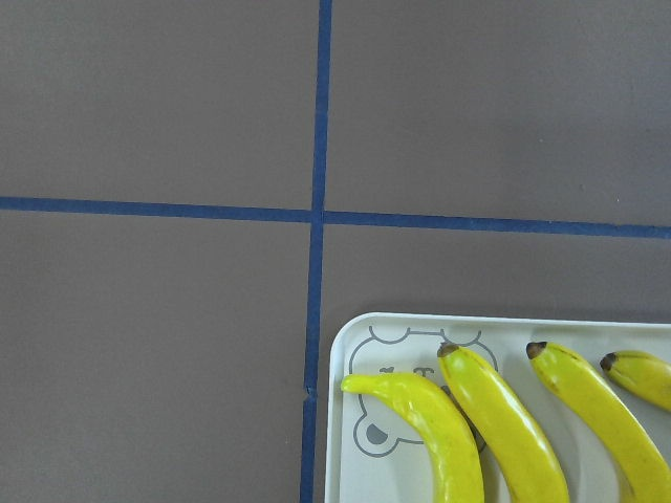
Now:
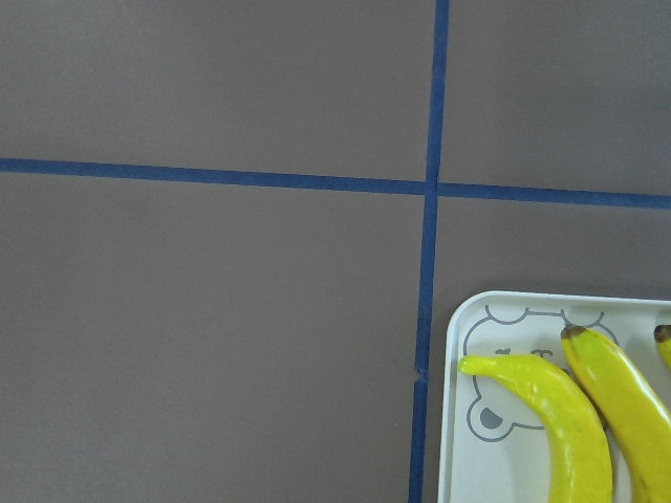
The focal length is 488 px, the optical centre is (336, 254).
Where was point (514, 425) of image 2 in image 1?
[398, 441]
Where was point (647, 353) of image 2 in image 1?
[522, 369]
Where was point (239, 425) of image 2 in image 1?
[134, 447]
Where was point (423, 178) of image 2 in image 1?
[309, 207]
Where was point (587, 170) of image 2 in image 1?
[463, 197]
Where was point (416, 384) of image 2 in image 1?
[305, 402]
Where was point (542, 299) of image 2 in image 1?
[422, 319]
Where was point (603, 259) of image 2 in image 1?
[479, 280]
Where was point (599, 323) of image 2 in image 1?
[477, 341]
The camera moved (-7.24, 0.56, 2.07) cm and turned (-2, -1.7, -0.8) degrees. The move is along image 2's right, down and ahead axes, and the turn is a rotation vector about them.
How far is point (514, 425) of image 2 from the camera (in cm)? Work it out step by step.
Same point in image 1: (398, 441)
Lens distortion: small
Corrected for the turn = (398, 441) rotated by (2, 1.7, 0.8) degrees = (409, 423)
Disparity in x = 409 - 514 = -105 px
Pixels from centre = 409 - 336 = 73 px
Depth = (focal length × move right - pixels from centre × move ahead) / disparity = (488 × (-7.24) - 73 × 2.07) / (-105) = (-3533.12 - 151.11) / (-105) = -3684.23 / (-105) = 35.1 cm
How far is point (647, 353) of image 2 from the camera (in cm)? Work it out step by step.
Same point in image 1: (522, 369)
Lens distortion: small
Corrected for the turn = (522, 369) rotated by (2, 1.7, 0.8) degrees = (536, 355)
Disparity in x = 536 - 647 = -111 px
Pixels from centre = 536 - 336 = 200 px
Depth = (focal length × move right - pixels from centre × move ahead) / disparity = (488 × (-7.24) - 200 × 2.07) / (-111) = (-3533.12 - 414) / (-111) = -3947.12 / (-111) = 35.6 cm
